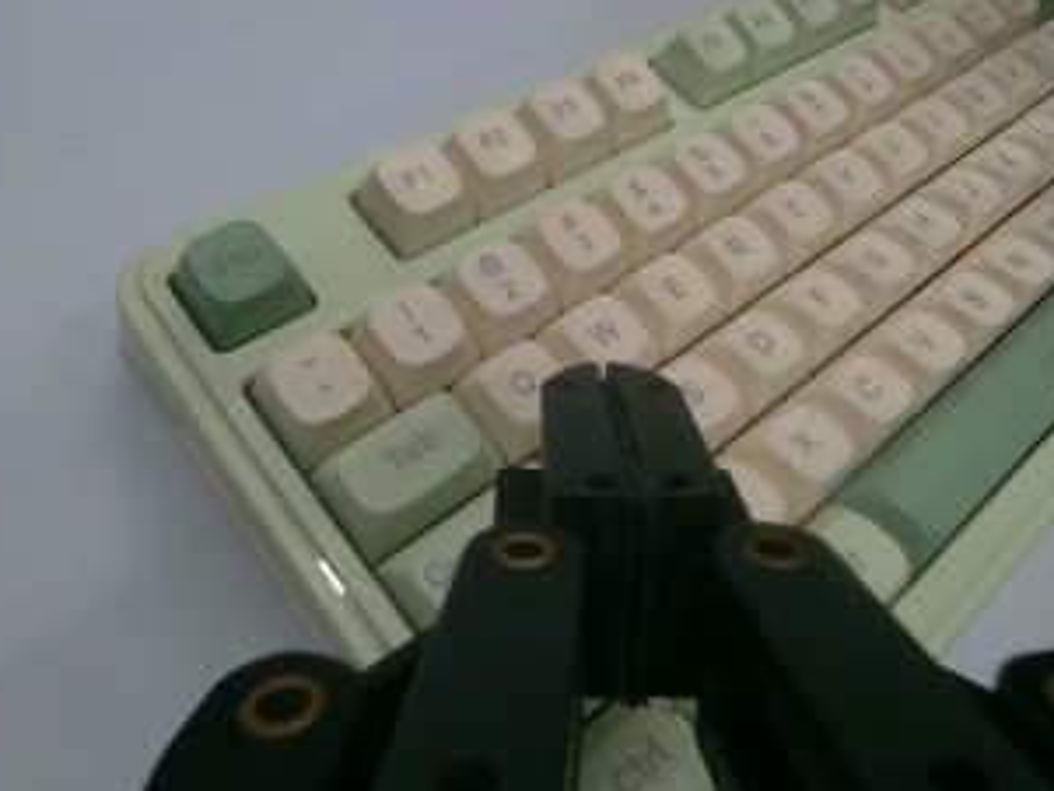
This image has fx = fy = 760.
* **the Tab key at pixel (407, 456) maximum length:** 1 inch
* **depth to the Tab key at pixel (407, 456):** 5 inches
